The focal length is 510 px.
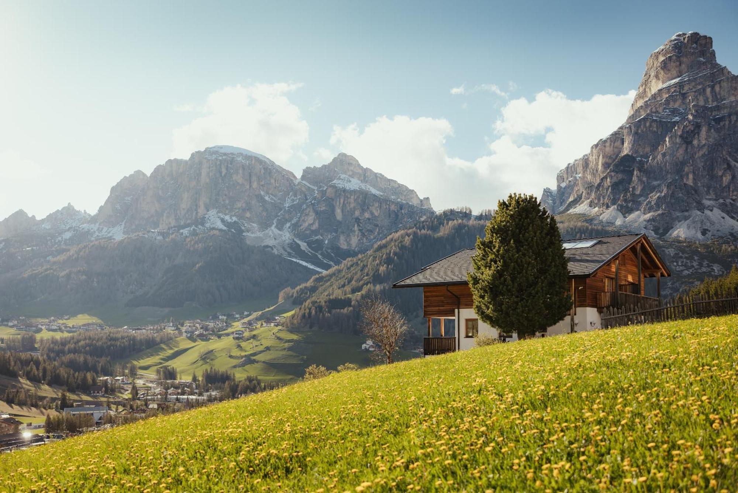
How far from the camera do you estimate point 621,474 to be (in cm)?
707

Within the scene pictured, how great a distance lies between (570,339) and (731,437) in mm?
14789

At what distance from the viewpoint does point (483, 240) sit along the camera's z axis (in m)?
36.6

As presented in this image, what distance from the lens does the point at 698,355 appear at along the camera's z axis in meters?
12.5

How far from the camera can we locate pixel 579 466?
7371mm

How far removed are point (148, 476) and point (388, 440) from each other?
213 inches

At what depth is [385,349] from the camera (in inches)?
1977

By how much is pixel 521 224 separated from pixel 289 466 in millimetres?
28043

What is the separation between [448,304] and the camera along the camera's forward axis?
4444 centimetres

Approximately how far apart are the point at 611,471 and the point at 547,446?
1184 mm

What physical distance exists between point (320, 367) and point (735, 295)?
5080cm

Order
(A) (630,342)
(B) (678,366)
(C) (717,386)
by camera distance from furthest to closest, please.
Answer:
(A) (630,342) > (B) (678,366) > (C) (717,386)

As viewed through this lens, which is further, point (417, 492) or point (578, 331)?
point (578, 331)

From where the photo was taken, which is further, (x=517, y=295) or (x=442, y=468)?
(x=517, y=295)

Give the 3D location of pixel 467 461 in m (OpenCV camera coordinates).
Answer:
(1.64, 3.57, 8.48)

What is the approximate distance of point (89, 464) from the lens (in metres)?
13.4

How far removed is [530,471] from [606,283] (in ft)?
130

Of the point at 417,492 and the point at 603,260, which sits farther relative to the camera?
the point at 603,260

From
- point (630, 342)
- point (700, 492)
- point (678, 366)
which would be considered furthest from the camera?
point (630, 342)

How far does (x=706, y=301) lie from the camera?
91.6 ft

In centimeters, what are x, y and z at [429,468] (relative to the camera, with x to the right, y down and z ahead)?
(98, 360, 827)

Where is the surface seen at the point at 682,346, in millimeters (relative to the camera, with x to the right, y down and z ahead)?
(8696, 2761, 14141)

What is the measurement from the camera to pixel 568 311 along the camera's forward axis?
1367 inches
